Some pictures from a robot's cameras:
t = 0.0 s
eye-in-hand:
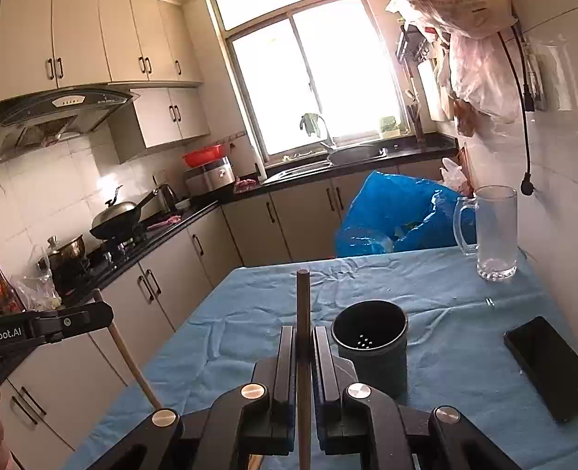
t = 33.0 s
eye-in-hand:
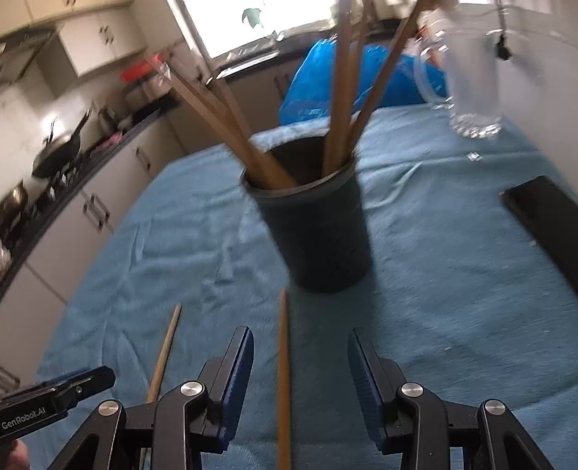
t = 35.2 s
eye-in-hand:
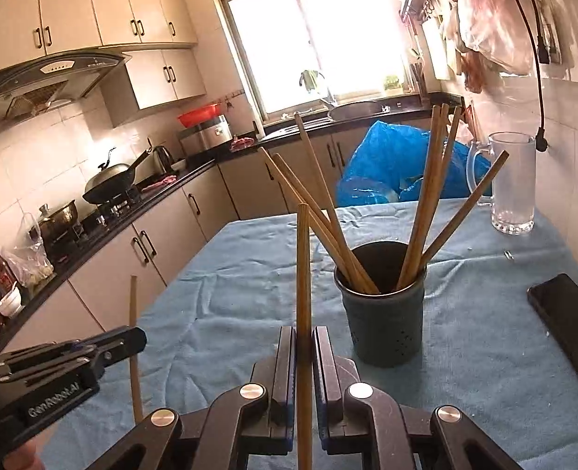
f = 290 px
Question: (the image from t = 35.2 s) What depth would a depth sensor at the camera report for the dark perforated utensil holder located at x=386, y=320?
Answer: 216 mm

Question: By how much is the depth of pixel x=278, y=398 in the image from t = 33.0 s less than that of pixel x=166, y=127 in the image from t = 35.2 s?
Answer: 1828 mm

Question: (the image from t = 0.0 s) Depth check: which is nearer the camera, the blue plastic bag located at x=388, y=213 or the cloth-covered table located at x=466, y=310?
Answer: the cloth-covered table

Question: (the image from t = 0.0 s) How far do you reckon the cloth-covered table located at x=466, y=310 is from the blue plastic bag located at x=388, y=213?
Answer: 505 mm

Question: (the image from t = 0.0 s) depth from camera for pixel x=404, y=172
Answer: 1382 mm

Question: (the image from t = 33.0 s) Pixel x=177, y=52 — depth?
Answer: 1659 mm

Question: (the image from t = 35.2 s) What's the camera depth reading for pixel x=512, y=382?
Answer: 175 mm

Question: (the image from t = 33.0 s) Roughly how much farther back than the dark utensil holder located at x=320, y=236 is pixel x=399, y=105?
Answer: 319 mm

